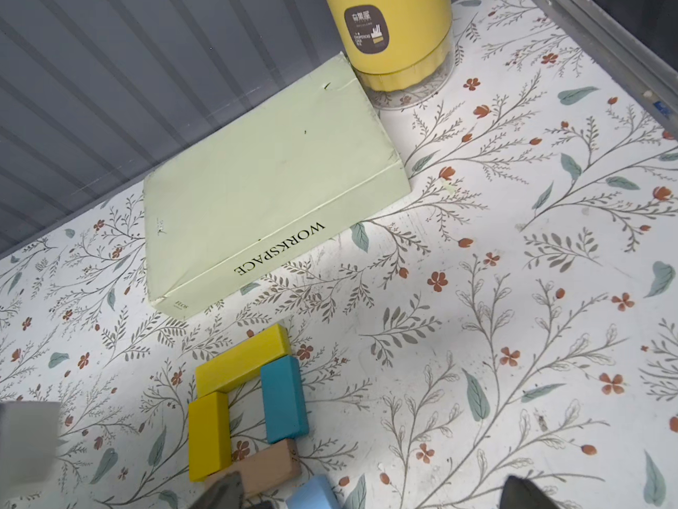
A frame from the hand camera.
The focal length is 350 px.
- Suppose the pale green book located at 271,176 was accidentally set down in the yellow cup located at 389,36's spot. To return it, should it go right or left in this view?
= left
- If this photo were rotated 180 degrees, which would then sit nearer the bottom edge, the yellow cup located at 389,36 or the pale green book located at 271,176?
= the yellow cup
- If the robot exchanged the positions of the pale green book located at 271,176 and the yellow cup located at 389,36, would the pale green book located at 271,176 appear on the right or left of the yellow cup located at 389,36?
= right
